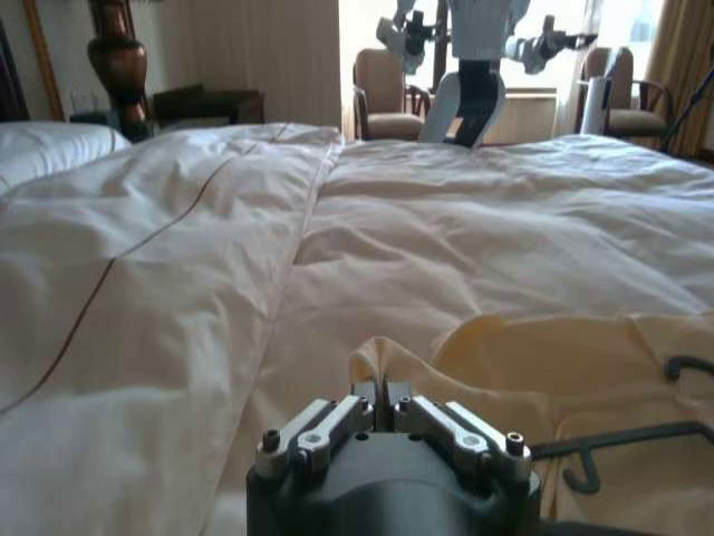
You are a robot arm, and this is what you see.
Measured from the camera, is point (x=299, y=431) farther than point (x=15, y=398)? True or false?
False.

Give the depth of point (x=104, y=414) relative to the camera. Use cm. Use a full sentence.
The camera depth at point (x=104, y=414) is 26.0 centimetres.

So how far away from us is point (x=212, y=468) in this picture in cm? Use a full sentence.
The camera sees point (x=212, y=468) at a depth of 27.1 centimetres.

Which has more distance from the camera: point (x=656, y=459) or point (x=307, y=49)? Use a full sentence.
Between point (x=307, y=49) and point (x=656, y=459), the greater distance from the camera belongs to point (x=307, y=49).

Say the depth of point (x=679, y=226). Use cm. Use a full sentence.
The distance from the camera to point (x=679, y=226) is 62.2 centimetres.

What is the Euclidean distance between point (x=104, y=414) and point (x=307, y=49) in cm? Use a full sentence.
Measured point to point, point (x=104, y=414) and point (x=307, y=49) are 297.0 centimetres apart.

